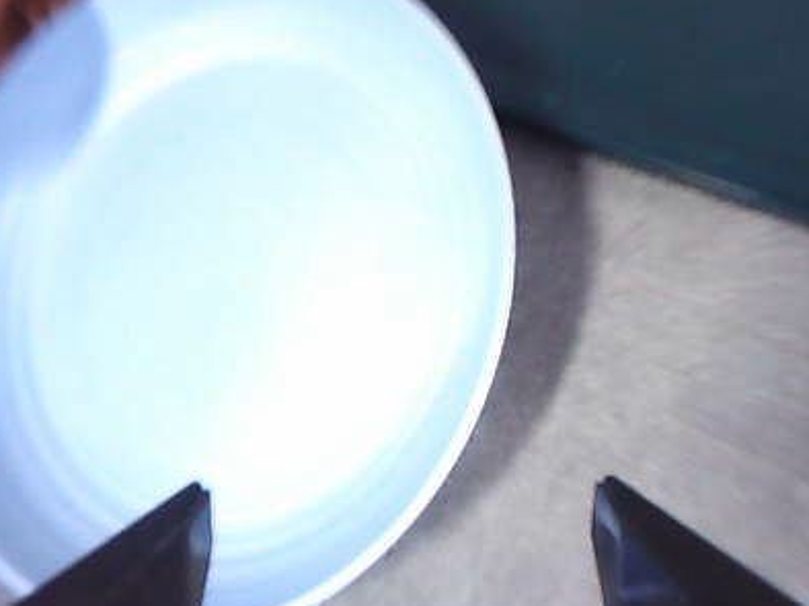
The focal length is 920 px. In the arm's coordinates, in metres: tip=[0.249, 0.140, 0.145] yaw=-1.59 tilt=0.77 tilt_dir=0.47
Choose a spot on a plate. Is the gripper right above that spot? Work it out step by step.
Plate: at (218, 268)
Going straight down, the gripper lands at: (600, 539)
Gap right in the image ≈ -0.112 m
Gap up in the image ≈ 0.080 m
Image right, in the arm's axes = (cos(yaw), sin(yaw)) = (cos(-1.59), sin(-1.59)) = (-0.019, -1.000)
Image up, in the arm's axes = (-sin(yaw), cos(yaw)) = (1.000, -0.019)
Move = gap right * image right + gap up * image up = -0.112 * (-0.019, -1.000) + 0.080 * (1.000, -0.019) = (0.082, 0.110) m
New position = tip + move = (0.249, 0.140) + (0.082, 0.110) = (0.331, 0.250) m
Distance to move = sqrt(0.082^2 + 0.110^2) = 0.137 m
Lined up (within 0.02 m)? 0.137 >= 0.02, so no
